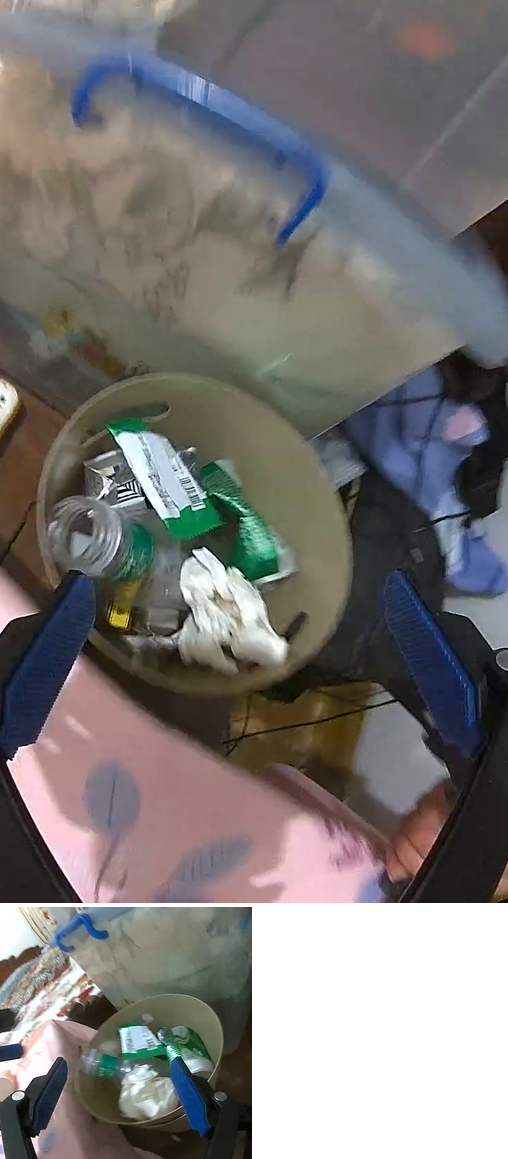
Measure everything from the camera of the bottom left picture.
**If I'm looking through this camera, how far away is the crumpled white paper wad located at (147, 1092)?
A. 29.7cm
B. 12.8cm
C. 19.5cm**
C

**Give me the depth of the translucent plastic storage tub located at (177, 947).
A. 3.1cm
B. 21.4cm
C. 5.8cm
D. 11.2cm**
B

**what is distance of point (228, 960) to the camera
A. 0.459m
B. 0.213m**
B

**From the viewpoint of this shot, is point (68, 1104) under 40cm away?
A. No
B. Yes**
B

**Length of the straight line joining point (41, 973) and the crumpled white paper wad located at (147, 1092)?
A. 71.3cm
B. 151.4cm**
B

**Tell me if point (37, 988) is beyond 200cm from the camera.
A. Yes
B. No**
B

